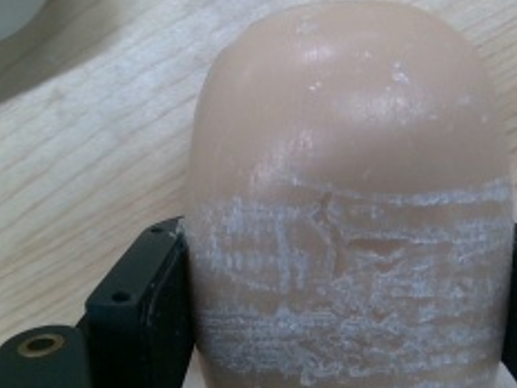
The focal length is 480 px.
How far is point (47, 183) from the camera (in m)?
0.11
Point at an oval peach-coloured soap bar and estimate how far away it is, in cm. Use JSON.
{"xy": [348, 219], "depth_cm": 6.9}
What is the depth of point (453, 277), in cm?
7.2
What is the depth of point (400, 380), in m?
0.07
